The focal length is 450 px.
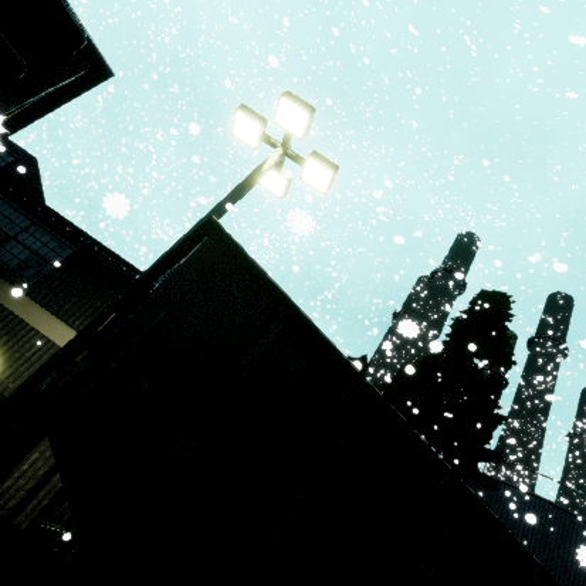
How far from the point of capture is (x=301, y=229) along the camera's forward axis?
8.14ft

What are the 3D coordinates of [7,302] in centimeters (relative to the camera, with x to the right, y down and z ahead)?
(-687, 23, 1121)

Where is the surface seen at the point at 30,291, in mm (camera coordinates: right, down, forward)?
(-6485, -47, 11478)

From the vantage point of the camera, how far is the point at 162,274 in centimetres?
375

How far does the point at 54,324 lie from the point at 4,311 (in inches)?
45.6

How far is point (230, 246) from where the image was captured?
2.91 m

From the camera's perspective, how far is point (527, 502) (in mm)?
20458

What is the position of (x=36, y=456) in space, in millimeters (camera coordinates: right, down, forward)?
(-5398, 3435, 9782)

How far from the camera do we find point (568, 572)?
61.0 ft

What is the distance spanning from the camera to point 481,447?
18.8 m

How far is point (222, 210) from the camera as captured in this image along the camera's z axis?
8255mm

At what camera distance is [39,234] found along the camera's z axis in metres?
12.4

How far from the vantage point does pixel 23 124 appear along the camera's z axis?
10.7ft
